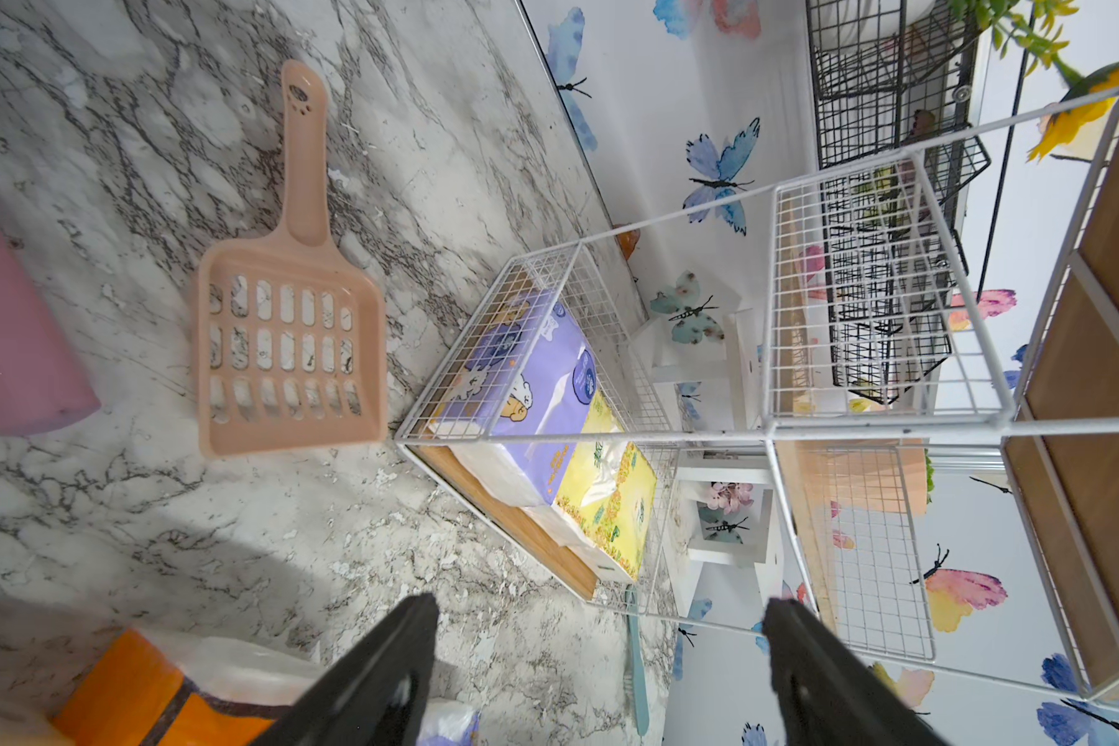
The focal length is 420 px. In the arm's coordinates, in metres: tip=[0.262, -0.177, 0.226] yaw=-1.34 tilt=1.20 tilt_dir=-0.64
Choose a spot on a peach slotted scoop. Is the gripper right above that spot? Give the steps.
Peach slotted scoop: at (290, 361)
Where the gripper would land: (185, 539)
Offset right in the picture ≈ 0.032 m
Offset up in the picture ≈ 0.083 m
Picture right, in the arm's axes = (cos(yaw), sin(yaw)) = (cos(-1.34), sin(-1.34)) = (0.229, -0.973)
Picture up, in the arm's axes = (-sin(yaw), cos(yaw)) = (0.973, 0.229)
Move = offset right · picture right + offset up · picture up = 0.032 · (0.229, -0.973) + 0.083 · (0.973, 0.229) = (0.088, -0.012) m
New position = tip + move = (0.262, -0.177) + (0.088, -0.012) = (0.350, -0.189) m
Distance to move = √(0.088² + (-0.012)²) = 0.089 m
Lined up (within 0.02 m)? 0.089 ≥ 0.02, so no
